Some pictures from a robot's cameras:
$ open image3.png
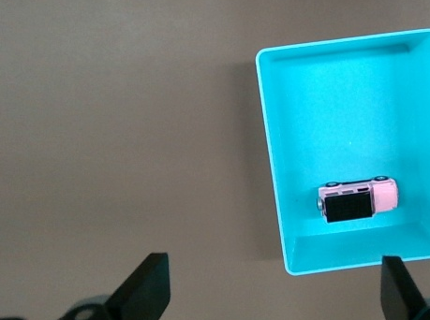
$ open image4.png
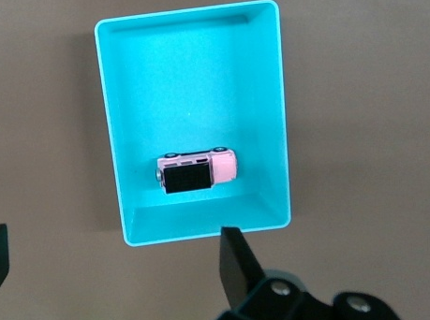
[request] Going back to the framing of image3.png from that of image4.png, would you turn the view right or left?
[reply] left
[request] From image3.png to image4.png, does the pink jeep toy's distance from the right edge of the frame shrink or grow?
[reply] grow
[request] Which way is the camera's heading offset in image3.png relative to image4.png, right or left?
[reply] left
